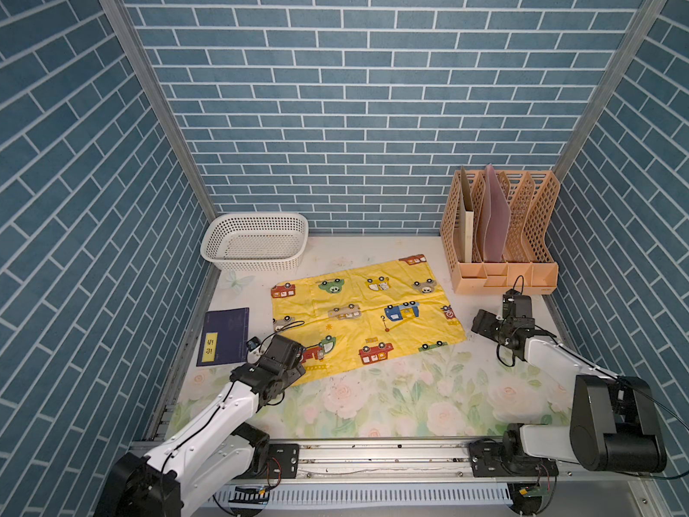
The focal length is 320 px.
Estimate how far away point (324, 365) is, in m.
0.90
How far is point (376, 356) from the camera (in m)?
0.92
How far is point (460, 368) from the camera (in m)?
0.90
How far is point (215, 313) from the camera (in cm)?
101.4
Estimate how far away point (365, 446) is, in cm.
78.5
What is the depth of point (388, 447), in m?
0.78
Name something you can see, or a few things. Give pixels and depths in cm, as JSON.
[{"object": "dark blue book", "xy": [222, 341], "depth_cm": 93.9}]
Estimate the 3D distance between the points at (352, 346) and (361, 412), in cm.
18.3
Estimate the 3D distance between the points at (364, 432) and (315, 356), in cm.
24.1
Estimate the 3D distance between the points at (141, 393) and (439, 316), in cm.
85.1
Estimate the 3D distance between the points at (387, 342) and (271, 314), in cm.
37.8
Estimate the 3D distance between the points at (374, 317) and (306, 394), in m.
0.30
